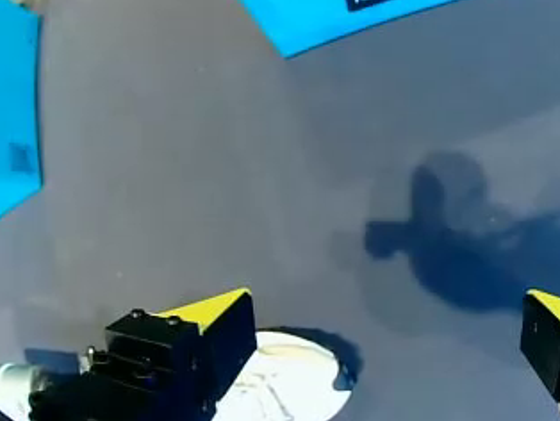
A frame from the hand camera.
[request] Work out whether point (541, 238) or point (223, 140) is the more distant one.
A: point (541, 238)
B: point (223, 140)
[reply] B
[request] Measure the straight-line distance from the shoe at pixel (250, 409) to point (541, 238).
A: 18.8 in
B: 12.4 in
C: 28.4 in
[reply] B
[request] How far is point (211, 52) to point (437, 6)?
A: 5.7 in
B: 10.0 in
C: 17.3 in
[reply] B
[request] distance from camera to the shoe at pixel (250, 409)?
A: 22.0 in
B: 12.0 in
[reply] B
